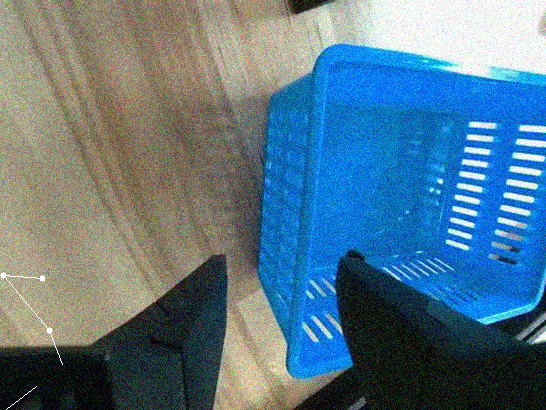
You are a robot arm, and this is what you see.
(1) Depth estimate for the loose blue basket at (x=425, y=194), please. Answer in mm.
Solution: 225 mm
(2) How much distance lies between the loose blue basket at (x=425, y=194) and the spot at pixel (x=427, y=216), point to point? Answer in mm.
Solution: 15 mm
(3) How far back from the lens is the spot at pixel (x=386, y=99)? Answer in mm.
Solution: 185 mm
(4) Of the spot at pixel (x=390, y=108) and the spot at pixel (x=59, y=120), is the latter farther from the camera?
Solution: no
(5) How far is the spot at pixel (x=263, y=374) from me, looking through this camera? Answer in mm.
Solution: 205 mm
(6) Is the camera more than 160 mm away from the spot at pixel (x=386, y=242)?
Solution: yes
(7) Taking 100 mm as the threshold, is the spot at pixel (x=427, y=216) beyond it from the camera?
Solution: yes
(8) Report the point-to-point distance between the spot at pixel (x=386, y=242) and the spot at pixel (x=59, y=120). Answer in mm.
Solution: 179 mm
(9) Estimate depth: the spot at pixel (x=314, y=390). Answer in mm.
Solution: 227 mm
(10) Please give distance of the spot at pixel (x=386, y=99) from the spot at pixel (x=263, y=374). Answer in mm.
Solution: 160 mm
